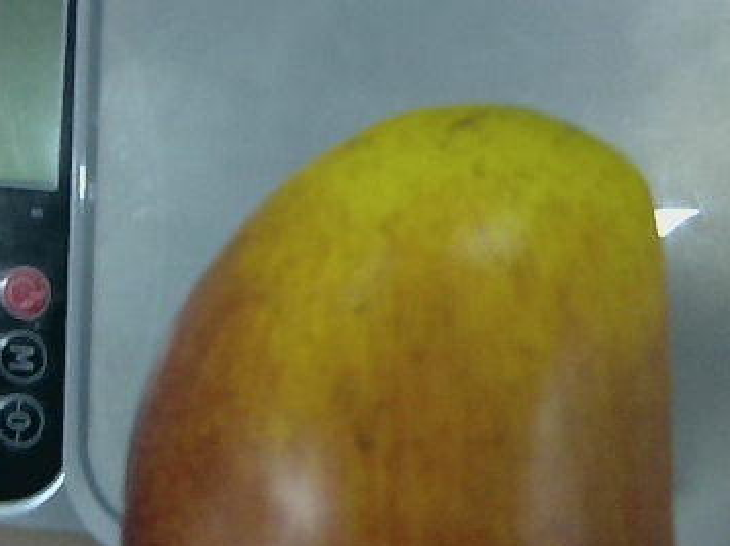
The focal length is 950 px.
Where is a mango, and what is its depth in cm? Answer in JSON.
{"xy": [422, 422], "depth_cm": 11.8}
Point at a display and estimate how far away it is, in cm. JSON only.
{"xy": [19, 56], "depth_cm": 21.6}
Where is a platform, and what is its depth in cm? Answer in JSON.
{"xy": [452, 13], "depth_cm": 20.4}
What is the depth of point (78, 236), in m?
0.21
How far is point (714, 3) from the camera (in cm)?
20.2
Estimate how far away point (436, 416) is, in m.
0.12
